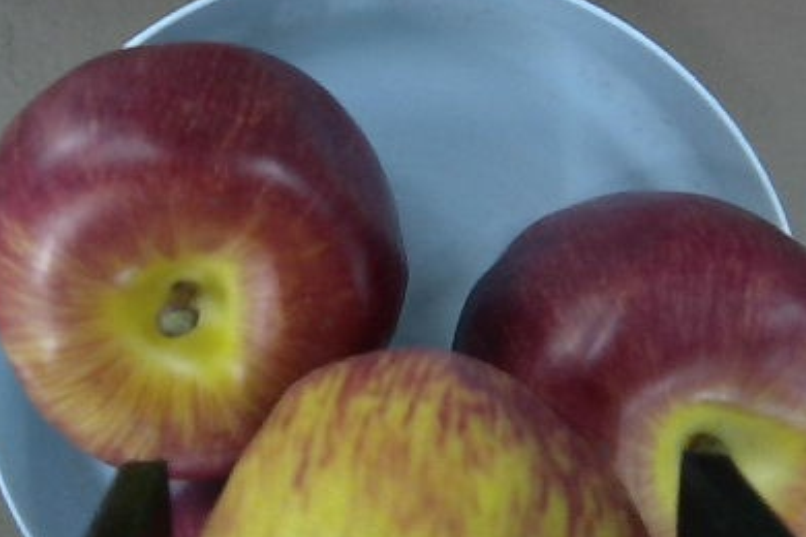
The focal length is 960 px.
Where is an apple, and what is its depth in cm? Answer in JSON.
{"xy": [191, 226], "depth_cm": 15.1}
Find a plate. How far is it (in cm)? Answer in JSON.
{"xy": [507, 102], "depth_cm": 21.1}
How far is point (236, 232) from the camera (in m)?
0.151
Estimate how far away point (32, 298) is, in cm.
15.4
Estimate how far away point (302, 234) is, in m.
0.153
